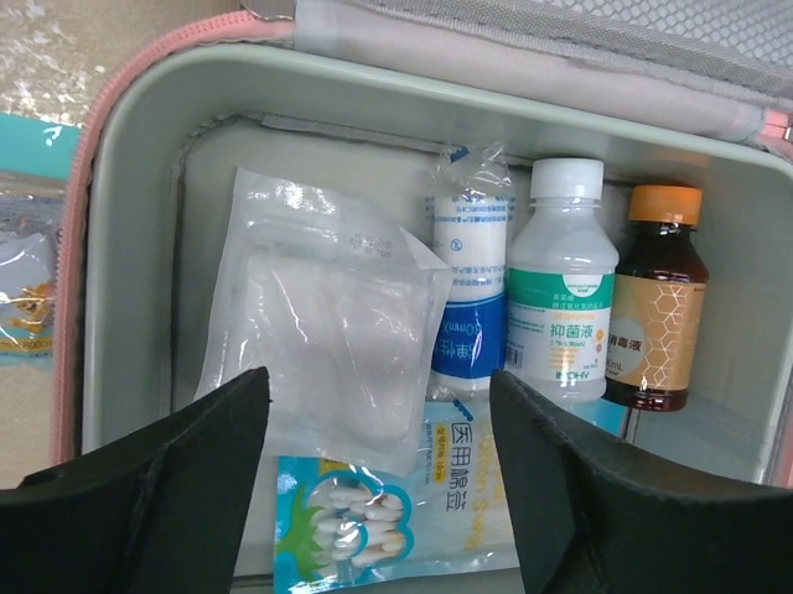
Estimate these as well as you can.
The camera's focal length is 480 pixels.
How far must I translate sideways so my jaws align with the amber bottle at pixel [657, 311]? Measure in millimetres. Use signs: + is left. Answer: -117
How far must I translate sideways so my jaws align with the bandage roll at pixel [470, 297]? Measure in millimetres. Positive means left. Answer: -35
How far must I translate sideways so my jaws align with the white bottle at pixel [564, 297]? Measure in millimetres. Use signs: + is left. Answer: -72
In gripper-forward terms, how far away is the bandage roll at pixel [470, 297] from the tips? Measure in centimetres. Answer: 4.9
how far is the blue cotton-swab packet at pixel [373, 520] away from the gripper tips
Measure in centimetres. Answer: 10.0
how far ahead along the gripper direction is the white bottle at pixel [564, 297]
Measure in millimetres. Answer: 48
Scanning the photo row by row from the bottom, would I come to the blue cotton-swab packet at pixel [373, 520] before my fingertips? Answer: yes
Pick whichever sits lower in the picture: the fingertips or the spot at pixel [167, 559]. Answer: the spot at pixel [167, 559]
